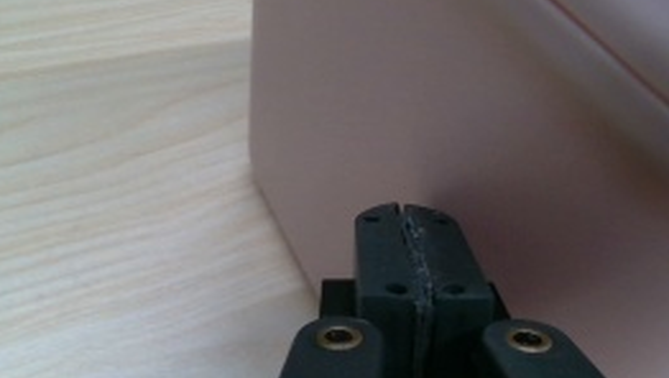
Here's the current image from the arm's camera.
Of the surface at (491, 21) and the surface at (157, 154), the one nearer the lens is the surface at (491, 21).
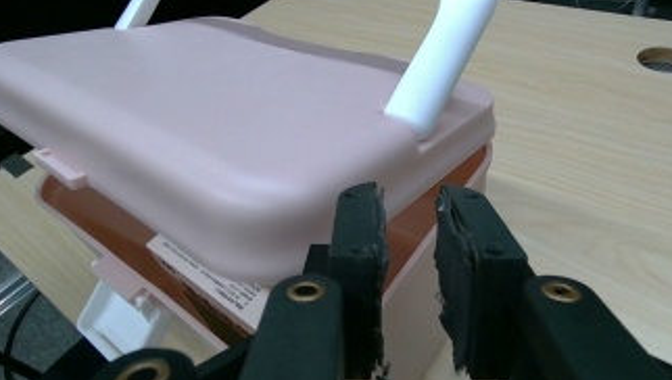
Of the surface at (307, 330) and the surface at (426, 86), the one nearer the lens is the surface at (307, 330).
